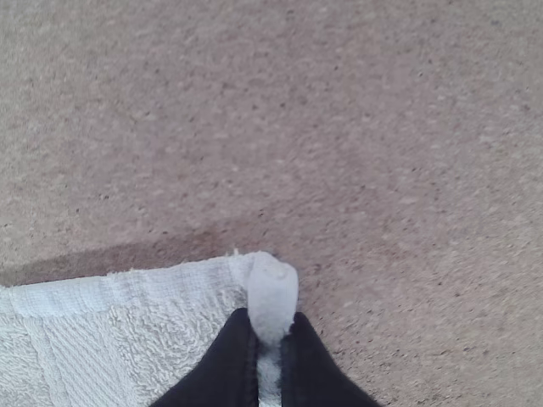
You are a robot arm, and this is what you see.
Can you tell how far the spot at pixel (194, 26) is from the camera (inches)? 3.8 inches.
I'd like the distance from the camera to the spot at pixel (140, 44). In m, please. 0.098 metres.
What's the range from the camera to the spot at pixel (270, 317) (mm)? 93 millimetres.
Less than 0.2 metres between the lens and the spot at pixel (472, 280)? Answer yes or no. Yes.
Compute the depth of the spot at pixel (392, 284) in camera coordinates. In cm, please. 10.7 centimetres.
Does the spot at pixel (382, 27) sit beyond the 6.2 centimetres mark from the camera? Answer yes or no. Yes.
